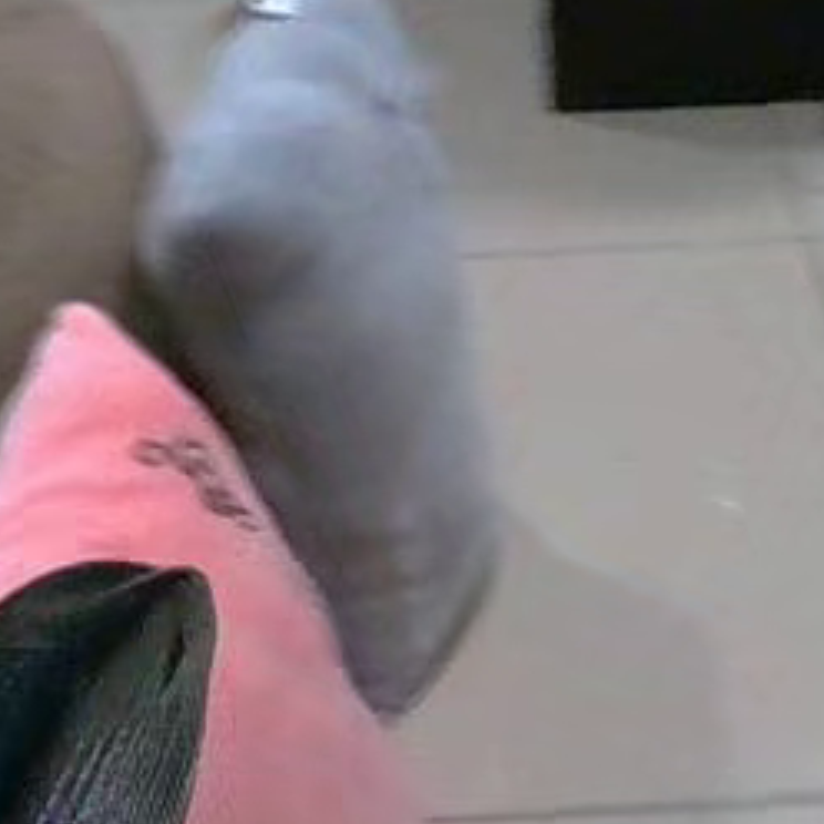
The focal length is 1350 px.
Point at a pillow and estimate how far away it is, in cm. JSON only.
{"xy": [300, 257], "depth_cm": 59.7}
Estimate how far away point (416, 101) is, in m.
0.715
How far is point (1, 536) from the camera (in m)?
0.467
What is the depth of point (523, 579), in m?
0.891
